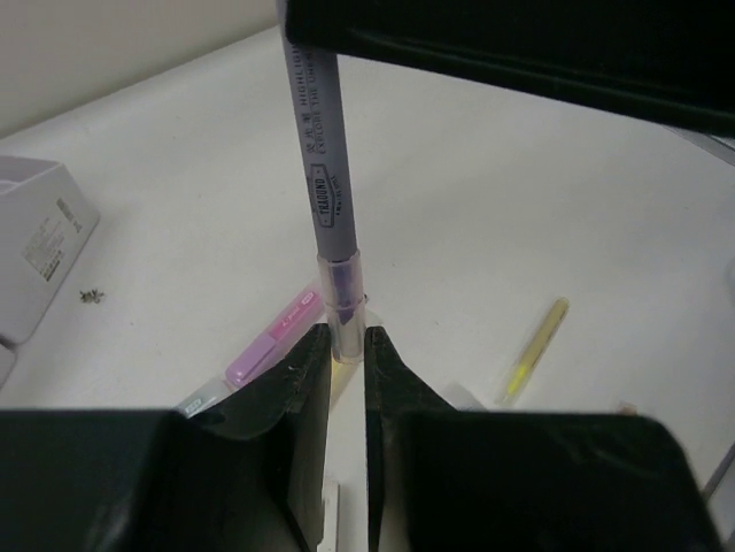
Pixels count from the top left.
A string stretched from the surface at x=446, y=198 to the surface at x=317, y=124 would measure 38.1 cm.
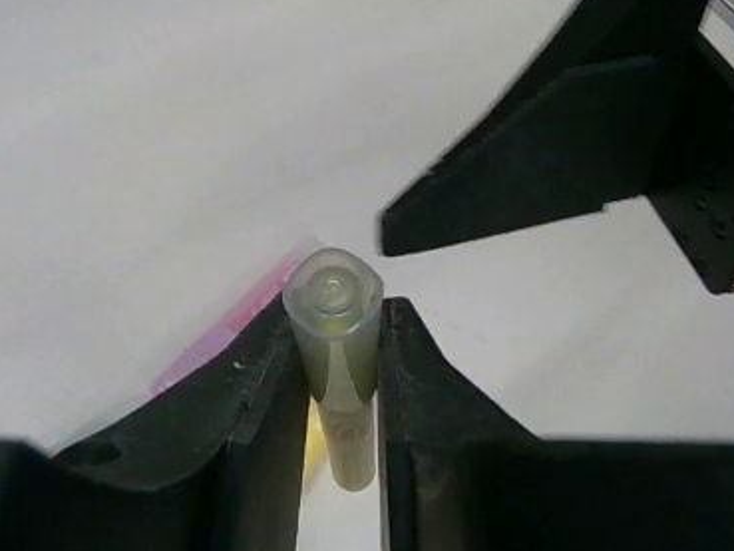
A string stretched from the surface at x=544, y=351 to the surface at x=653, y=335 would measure 7.8 cm.
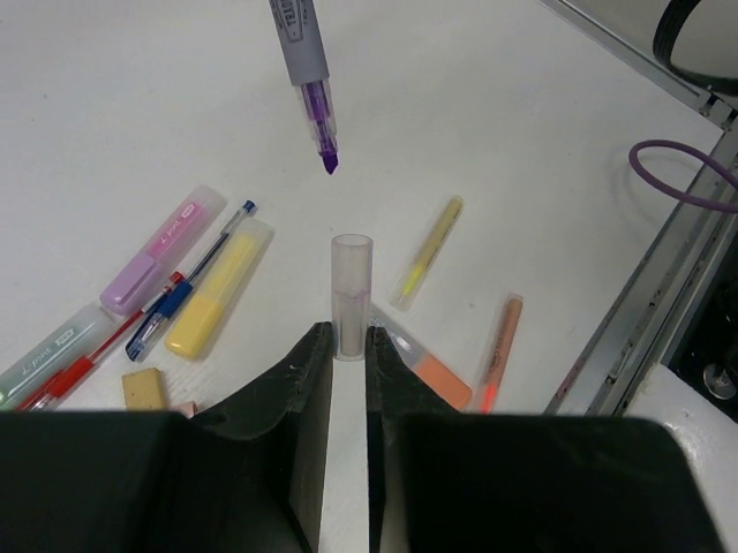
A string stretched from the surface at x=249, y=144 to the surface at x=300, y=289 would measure 14.2 cm.
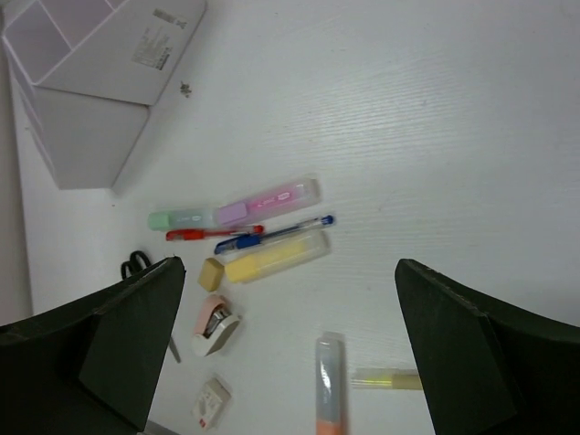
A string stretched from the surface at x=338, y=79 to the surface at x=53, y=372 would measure 30.0 cm.
